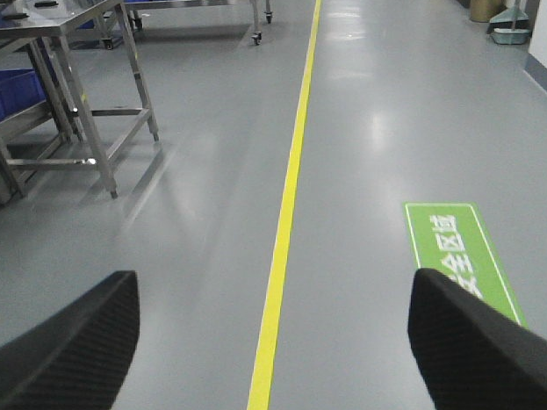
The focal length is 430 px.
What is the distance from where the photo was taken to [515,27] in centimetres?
337.4

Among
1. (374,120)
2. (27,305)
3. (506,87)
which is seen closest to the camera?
(27,305)

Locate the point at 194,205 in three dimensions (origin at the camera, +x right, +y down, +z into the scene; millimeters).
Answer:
(-360, 0, 1983)

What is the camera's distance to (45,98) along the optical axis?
2.500 meters

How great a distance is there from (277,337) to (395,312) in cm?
39.0

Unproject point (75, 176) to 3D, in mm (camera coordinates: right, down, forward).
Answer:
(-1028, -147, 2274)

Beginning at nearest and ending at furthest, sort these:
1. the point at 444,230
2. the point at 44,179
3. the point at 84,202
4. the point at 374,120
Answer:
1. the point at 444,230
2. the point at 84,202
3. the point at 44,179
4. the point at 374,120

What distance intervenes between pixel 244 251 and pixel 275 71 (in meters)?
2.011

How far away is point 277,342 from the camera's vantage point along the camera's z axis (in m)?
1.354

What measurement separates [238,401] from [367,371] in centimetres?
37.2

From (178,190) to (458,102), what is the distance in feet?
5.773

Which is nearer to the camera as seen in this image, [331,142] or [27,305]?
[27,305]

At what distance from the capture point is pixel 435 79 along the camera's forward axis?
2939 millimetres

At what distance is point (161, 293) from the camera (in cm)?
156.1

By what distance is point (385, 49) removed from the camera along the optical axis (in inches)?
138.54

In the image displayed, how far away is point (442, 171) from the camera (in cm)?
204.5

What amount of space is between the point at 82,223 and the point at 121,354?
2004 millimetres

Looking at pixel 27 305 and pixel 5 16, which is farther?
pixel 5 16

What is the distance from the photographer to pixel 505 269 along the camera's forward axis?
152.6cm

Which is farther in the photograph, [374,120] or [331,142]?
[374,120]

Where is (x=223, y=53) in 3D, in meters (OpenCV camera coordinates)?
(-0.436, -1.323, 3.767)

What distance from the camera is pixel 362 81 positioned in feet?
9.925

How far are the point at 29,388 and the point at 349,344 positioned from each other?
1.348 meters
